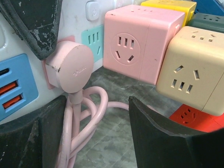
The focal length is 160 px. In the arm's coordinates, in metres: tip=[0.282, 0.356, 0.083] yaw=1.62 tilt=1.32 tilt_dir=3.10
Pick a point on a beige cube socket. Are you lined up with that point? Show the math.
Beige cube socket: at (202, 72)
Going straight down, the gripper lands at: (92, 103)
Error right in the picture ≈ 0.064 m
Error up in the picture ≈ 0.009 m
Picture right, in the arm's axes = (cos(yaw), sin(yaw)) = (cos(1.62), sin(1.62)) = (-0.049, 0.999)
Picture up, in the arm's axes = (-sin(yaw), cos(yaw)) = (-0.999, -0.049)
Move = error right · picture right + error up · picture up = 0.064 · (-0.049, 0.999) + 0.009 · (-0.999, -0.049) = (-0.012, 0.063) m
New position = tip + move = (0.282, 0.356) + (-0.012, 0.063) = (0.270, 0.419) m
Length of the move = √((-0.012)² + 0.063²) = 0.064 m
Lined up (within 0.02 m)? 0.064 ≥ 0.02, so no
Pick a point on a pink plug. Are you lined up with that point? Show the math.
Pink plug: at (69, 70)
Going straight down, the gripper lands at: (92, 103)
Error right in the picture ≈ -0.033 m
Error up in the picture ≈ 0.003 m
Picture right, in the arm's axes = (cos(yaw), sin(yaw)) = (cos(1.62), sin(1.62)) = (-0.049, 0.999)
Picture up, in the arm's axes = (-sin(yaw), cos(yaw)) = (-0.999, -0.049)
Move = error right · picture right + error up · picture up = -0.033 · (-0.049, 0.999) + 0.003 · (-0.999, -0.049) = (-0.001, -0.033) m
New position = tip + move = (0.282, 0.356) + (-0.001, -0.033) = (0.281, 0.323) m
Length of the move = √((-0.001)² + (-0.033)²) = 0.033 m
Lined up (within 0.02 m)? 0.033 ≥ 0.02, so no
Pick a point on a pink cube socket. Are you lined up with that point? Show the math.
Pink cube socket: at (139, 46)
Going straight down, the gripper lands at: (92, 103)
Error right in the picture ≈ 0.025 m
Error up in the picture ≈ 0.038 m
Picture right, in the arm's axes = (cos(yaw), sin(yaw)) = (cos(1.62), sin(1.62)) = (-0.049, 0.999)
Picture up, in the arm's axes = (-sin(yaw), cos(yaw)) = (-0.999, -0.049)
Move = error right · picture right + error up · picture up = 0.025 · (-0.049, 0.999) + 0.038 · (-0.999, -0.049) = (-0.039, 0.023) m
New position = tip + move = (0.282, 0.356) + (-0.039, 0.023) = (0.243, 0.379) m
Length of the move = √((-0.039)² + 0.023²) = 0.045 m
Lined up (within 0.02 m)? 0.045 ≥ 0.02, so no
